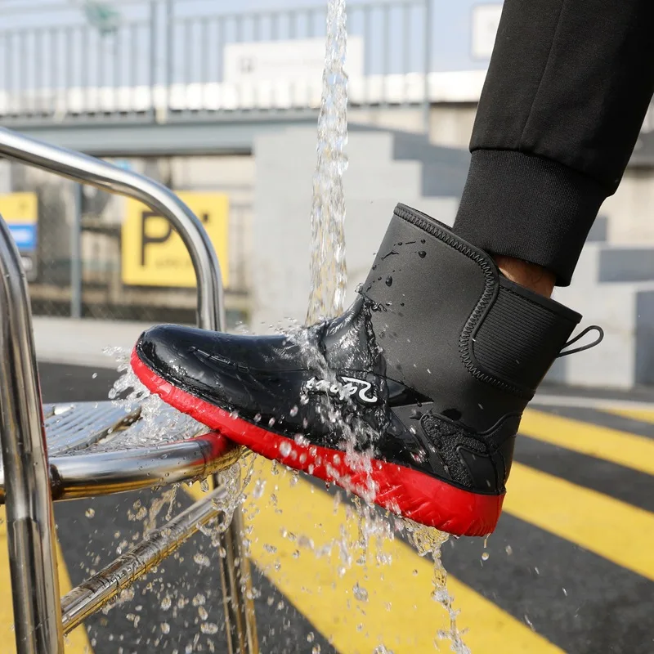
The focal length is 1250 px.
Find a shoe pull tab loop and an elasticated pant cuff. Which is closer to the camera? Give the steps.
Shoe pull tab loop: pixel (581, 336), depth ~ 101.6 cm
Elasticated pant cuff: pixel (529, 208), depth ~ 89.7 cm
Depths: 89.7 < 101.6
Answer: elasticated pant cuff
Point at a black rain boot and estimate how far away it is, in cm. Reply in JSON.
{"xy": [383, 381], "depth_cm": 92.9}
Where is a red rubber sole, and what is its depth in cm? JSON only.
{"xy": [344, 473], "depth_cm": 88.9}
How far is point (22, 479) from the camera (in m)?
0.733
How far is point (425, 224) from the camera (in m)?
0.917
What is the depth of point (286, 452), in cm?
87.9
